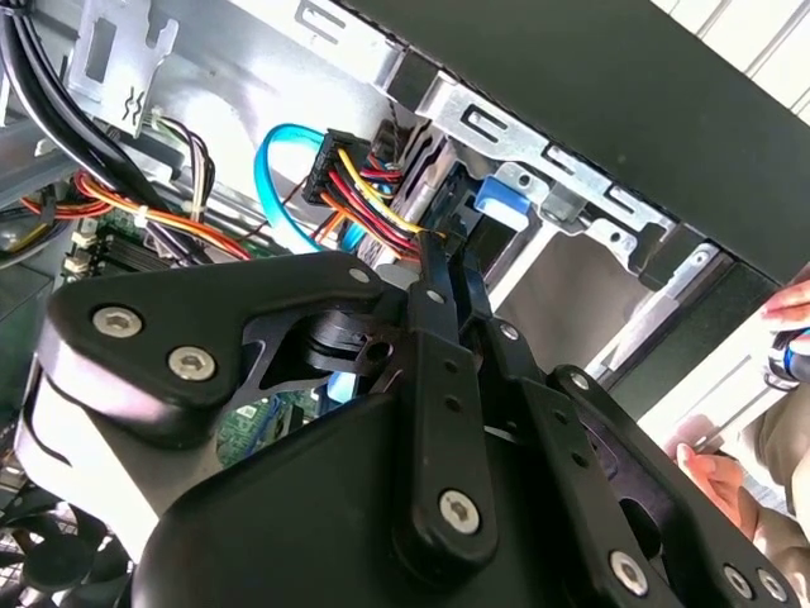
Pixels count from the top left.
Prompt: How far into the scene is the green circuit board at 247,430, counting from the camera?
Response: Around 39.5 cm.

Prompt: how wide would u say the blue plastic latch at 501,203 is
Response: That'd be about 1.0 cm.

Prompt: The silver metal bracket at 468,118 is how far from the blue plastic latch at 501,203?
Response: Approximately 2.9 cm.

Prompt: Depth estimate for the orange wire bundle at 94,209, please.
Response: That's 27.1 cm.

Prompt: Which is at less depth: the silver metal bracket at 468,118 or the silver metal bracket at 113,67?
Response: The silver metal bracket at 468,118 is closer.

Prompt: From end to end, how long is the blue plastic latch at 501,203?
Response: My estimate is 1.6 cm.

